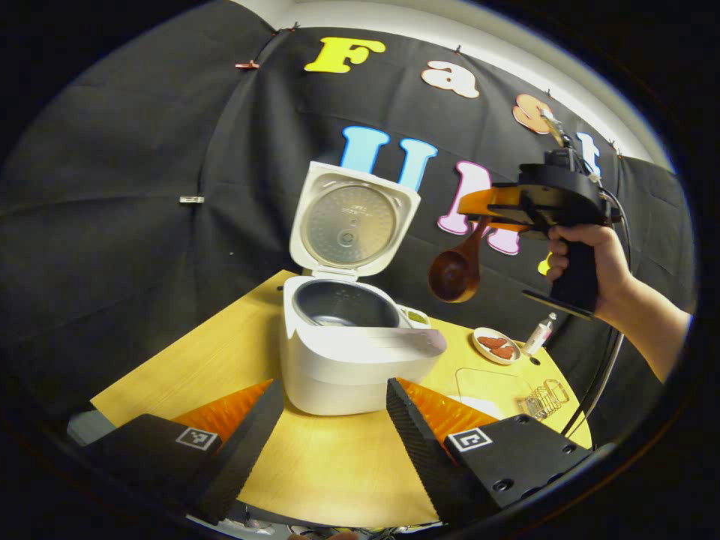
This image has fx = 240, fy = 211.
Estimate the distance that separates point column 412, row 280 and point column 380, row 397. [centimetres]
61.2 centimetres
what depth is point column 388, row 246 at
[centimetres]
54.3 centimetres
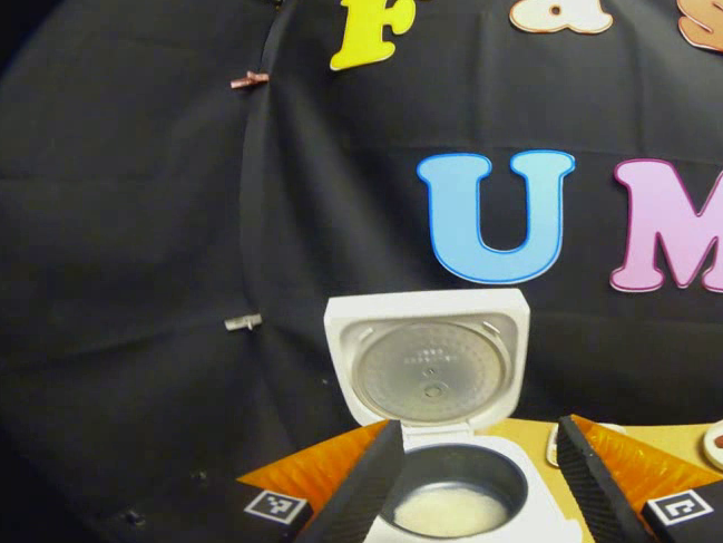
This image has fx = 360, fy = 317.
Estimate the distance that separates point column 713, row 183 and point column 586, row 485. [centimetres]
74.4 centimetres
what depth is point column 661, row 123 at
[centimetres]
45.8 centimetres
